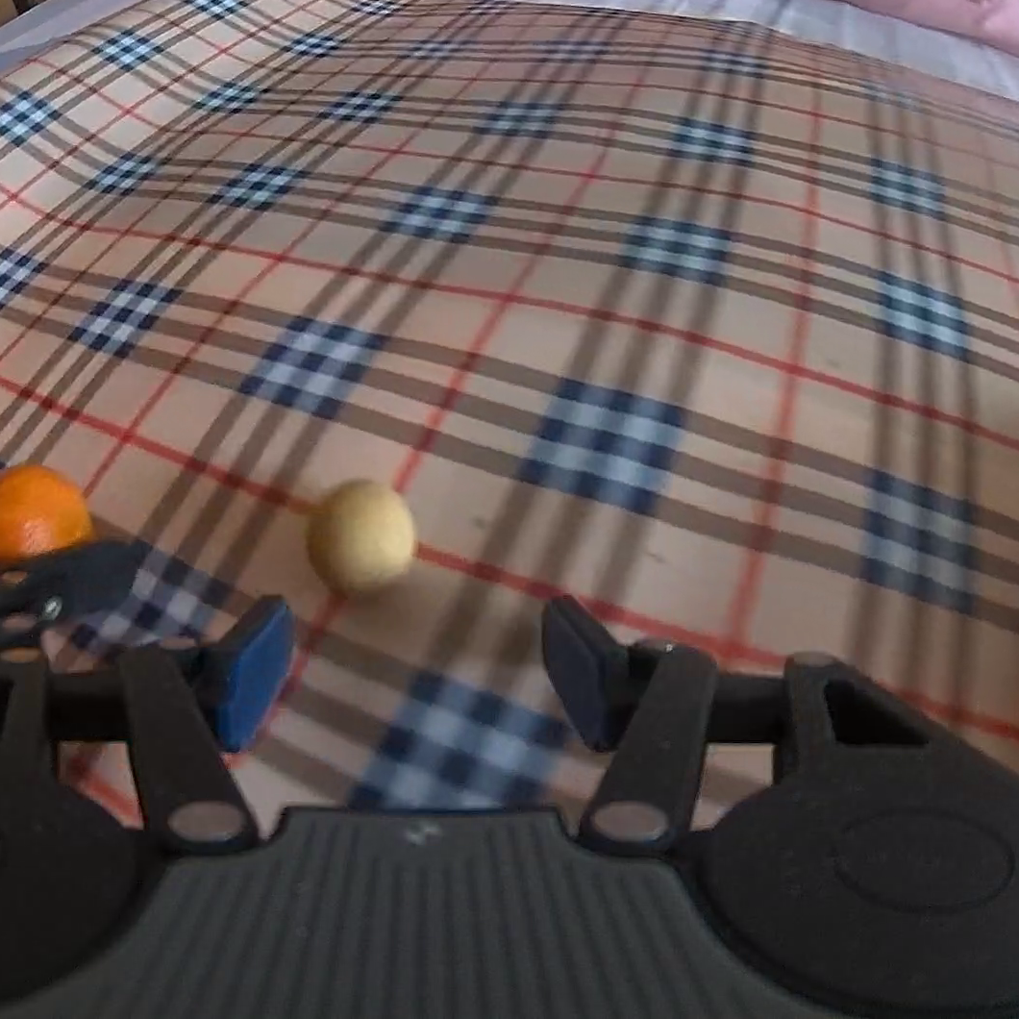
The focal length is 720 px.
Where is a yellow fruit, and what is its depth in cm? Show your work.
Position in the image: (360, 536)
Edge pixels: (308, 560), (412, 513)
Apparent span = sqrt((412 - 308)**2 + (560 - 513)**2) = 114 px
Real span ~ 2.8 cm
Distance from the camera = focal length * real span / apparent span = 720 * 2.8 / 114 = 17.7 cm
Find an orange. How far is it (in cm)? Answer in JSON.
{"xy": [30, 515], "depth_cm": 17.2}
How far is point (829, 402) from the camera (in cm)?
19.9
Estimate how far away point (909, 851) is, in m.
0.045
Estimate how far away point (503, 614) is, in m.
0.175
